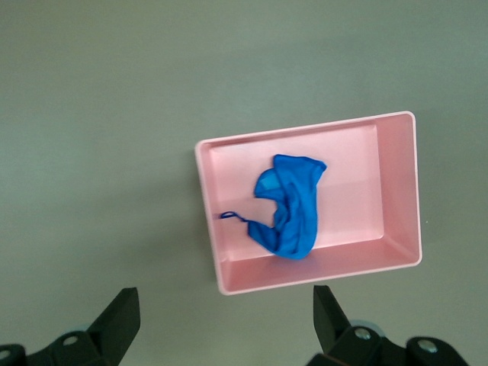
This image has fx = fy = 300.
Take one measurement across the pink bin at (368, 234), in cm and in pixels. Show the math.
Actual size ≈ 32.3 cm
Edge pixels: (206, 218), (417, 188)
Apparent size = sqrt((417 - 206)^2 + (218 - 188)^2) = 213 px
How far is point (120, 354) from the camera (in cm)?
12.7
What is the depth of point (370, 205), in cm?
54.6
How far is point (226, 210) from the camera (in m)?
0.541
